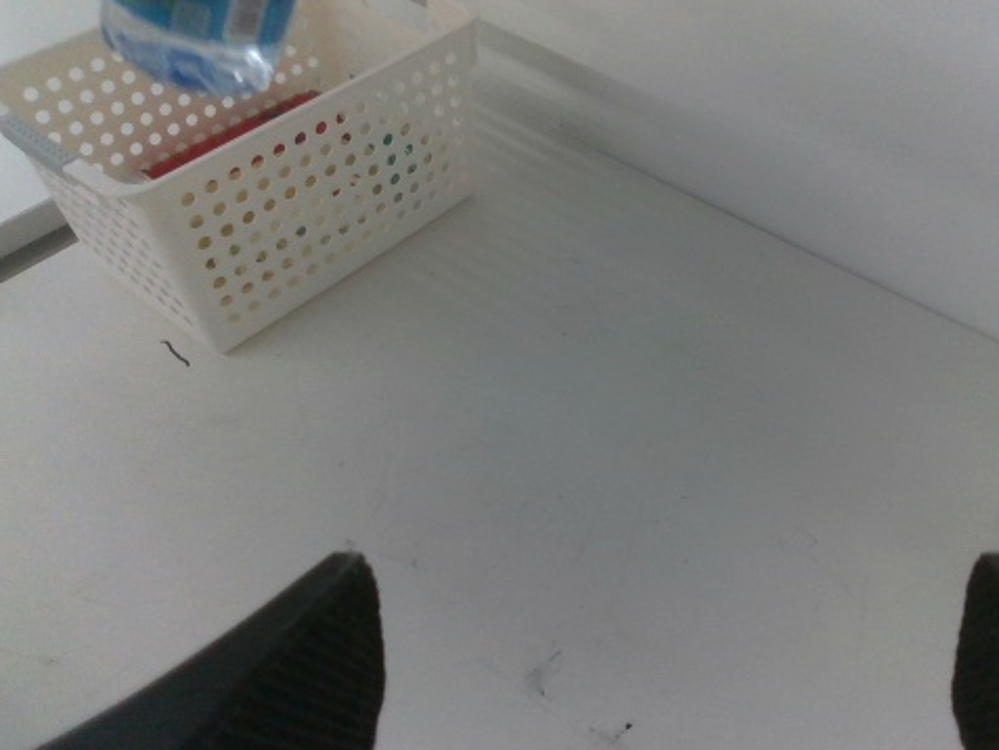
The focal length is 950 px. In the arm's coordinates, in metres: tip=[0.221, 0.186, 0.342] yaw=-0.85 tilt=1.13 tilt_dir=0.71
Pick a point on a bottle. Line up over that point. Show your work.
Bottle: pixel (197, 38)
Spot straight below the gripper: below the image
Offset right in the image ≈ -0.155 m
Offset up in the image ≈ 0.257 m
Image right, in the arm's axes = (cos(yaw), sin(yaw)) = (cos(-0.85), sin(-0.85)) = (0.660, -0.751)
Image up, in the arm's axes = (-sin(yaw), cos(yaw)) = (0.751, 0.660)
Move = offset right · image right + offset up · image up = -0.155 · (0.660, -0.751) + 0.257 · (0.751, 0.660) = (0.091, 0.286) m
Goal = tip + move = (0.221, 0.186) + (0.091, 0.286) = (0.312, 0.472) m
Length of the move = √(0.091² + 0.286²) = 0.300 m
Already lined up (within 0.02 m)? 0.300 ≥ 0.02, so no
